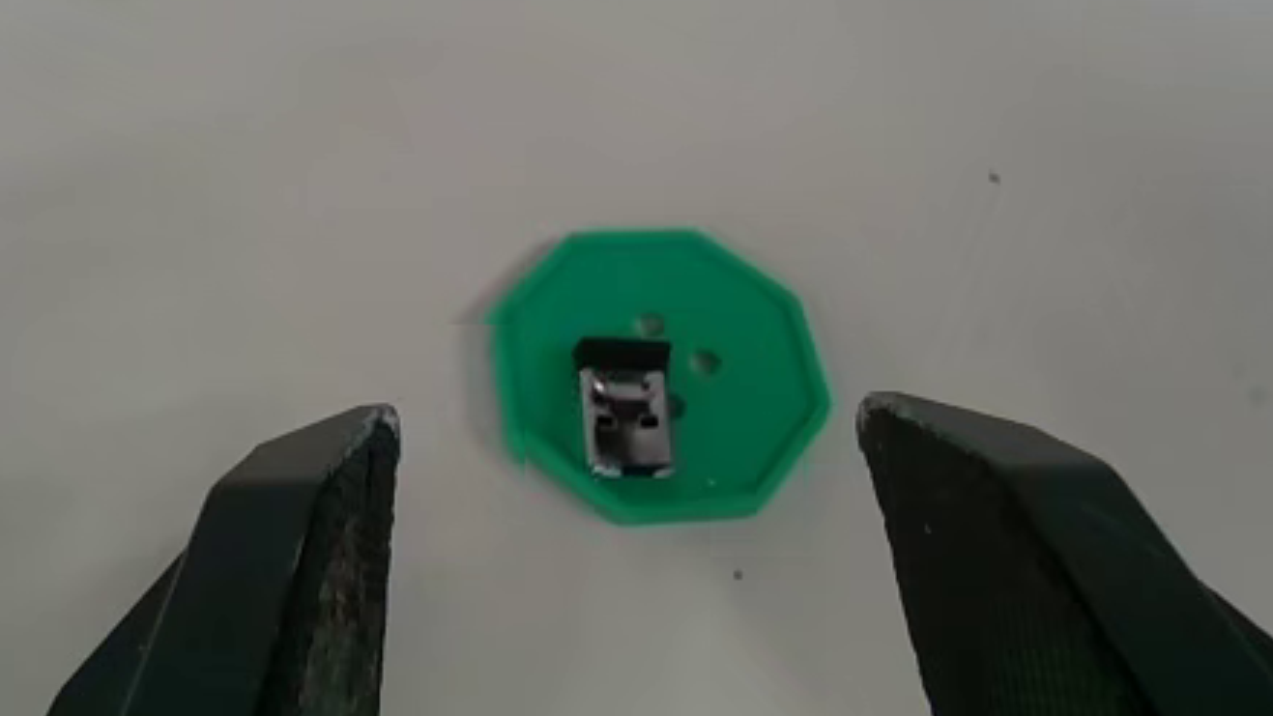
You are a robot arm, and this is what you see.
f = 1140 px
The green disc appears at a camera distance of 16.3 cm.
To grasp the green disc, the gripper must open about 4.7 cm.
